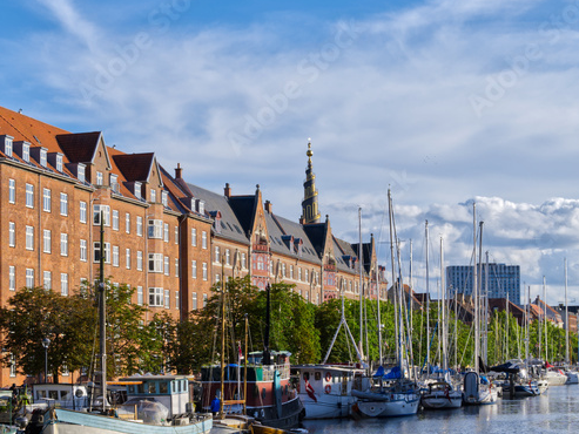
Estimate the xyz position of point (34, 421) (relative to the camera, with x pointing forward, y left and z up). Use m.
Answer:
(55.16, 12.68, -10.20)

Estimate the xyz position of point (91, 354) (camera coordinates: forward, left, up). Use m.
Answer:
(76.03, 13.53, -9.41)

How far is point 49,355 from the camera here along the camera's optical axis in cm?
7787

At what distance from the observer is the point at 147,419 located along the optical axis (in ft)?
193

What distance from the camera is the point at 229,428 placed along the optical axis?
6569cm

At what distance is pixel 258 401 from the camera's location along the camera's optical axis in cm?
7942

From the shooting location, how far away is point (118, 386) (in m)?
72.3

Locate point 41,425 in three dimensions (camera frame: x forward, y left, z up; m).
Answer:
(53.86, 12.03, -10.13)

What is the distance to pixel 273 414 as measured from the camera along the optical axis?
77.6 metres

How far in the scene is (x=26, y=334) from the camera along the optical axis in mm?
78076

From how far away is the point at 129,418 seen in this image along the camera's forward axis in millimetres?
57609

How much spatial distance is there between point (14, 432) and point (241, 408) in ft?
91.1

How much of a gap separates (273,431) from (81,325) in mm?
15678

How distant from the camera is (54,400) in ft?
218
